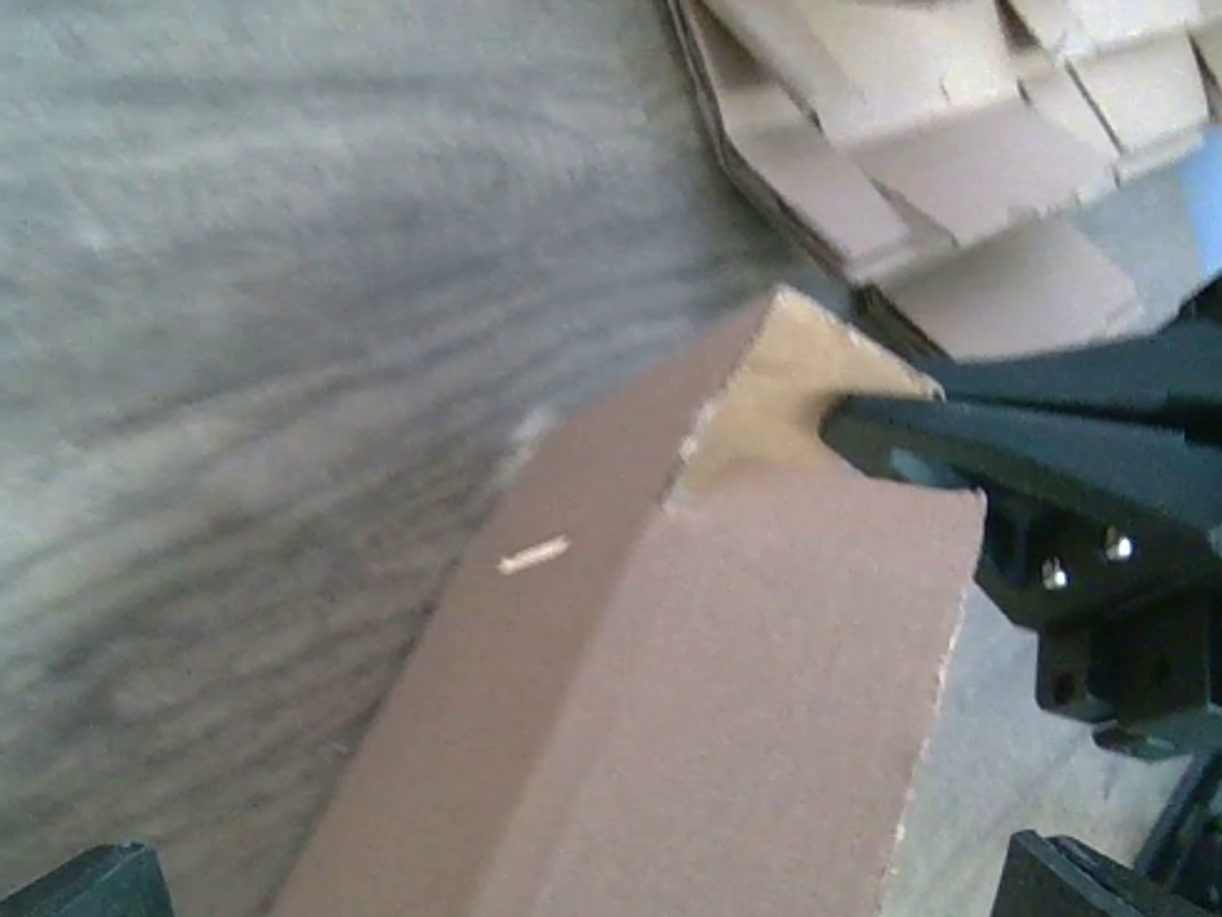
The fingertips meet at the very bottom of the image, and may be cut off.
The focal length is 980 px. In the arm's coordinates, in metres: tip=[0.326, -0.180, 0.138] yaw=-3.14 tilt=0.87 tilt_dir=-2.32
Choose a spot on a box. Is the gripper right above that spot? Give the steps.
Box: pixel (581, 903)
Spot straight below the gripper: (172, 799)
Error right in the picture ≈ 0.022 m
Error up in the picture ≈ -0.007 m
Picture right, in the arm's axes = (cos(yaw), sin(yaw)) = (cos(-3.14), sin(-3.14)) = (-1.000, -0.002)
Picture up, in the arm's axes = (-sin(yaw), cos(yaw)) = (0.002, -1.000)
Move = error right × picture right + error up × picture up = 0.022 × (-1.000, -0.002) + (-0.007) × (0.002, -1.000) = (-0.022, 0.007) m
New position = tip + move = (0.326, -0.180) + (-0.022, 0.007) = (0.304, -0.173) m
Length of the move = √((-0.022)² + 0.007²) = 0.023 m
Lined up (within 0.02 m)? 0.023 ≥ 0.02, so no
